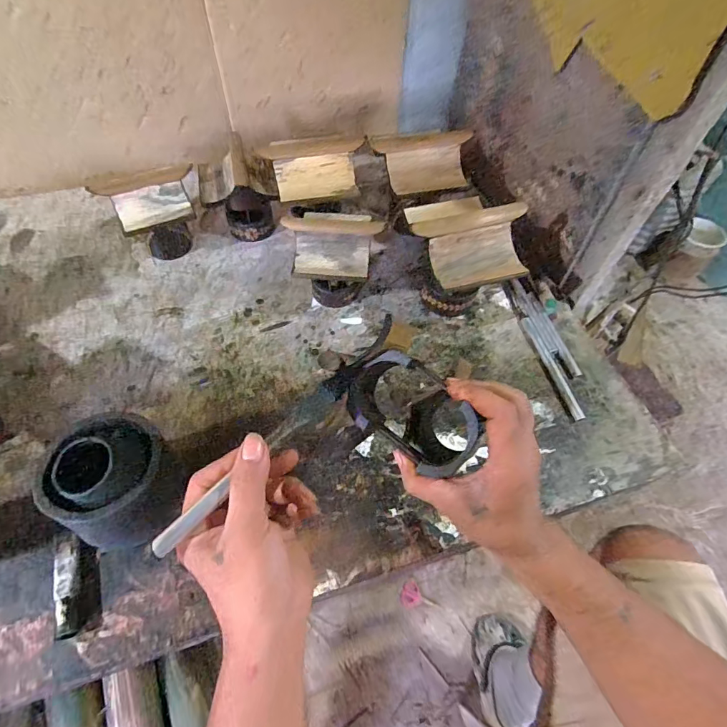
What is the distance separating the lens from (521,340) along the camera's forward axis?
58.9cm

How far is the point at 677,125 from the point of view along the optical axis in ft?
1.39

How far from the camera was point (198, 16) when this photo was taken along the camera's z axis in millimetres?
620

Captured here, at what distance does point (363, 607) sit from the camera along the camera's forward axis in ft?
2.86

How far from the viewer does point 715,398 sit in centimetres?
80.7

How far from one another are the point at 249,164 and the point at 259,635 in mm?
611

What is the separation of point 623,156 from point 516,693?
72.5cm

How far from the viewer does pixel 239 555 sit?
266mm

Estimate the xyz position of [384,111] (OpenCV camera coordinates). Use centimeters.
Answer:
(3.9, -46.0, 77.9)

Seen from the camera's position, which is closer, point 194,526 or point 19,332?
point 194,526

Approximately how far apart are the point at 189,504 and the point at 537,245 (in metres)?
0.58

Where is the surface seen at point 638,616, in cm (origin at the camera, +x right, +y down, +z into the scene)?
(20.1, 18.5, 31.2)

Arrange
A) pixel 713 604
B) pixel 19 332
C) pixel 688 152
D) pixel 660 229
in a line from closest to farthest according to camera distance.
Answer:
1. pixel 713 604
2. pixel 688 152
3. pixel 19 332
4. pixel 660 229

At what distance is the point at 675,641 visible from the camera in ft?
1.02

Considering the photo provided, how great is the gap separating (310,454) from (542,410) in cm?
28.9

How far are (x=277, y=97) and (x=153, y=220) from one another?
0.32m

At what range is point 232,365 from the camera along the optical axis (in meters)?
0.56

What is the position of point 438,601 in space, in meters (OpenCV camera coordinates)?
(0.156, 0.492, 0.883)

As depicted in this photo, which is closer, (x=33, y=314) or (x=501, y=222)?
(x=501, y=222)

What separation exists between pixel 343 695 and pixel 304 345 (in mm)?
677

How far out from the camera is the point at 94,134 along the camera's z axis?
2.210 ft

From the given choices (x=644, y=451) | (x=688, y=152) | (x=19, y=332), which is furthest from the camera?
(x=19, y=332)

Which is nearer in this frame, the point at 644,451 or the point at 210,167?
the point at 644,451
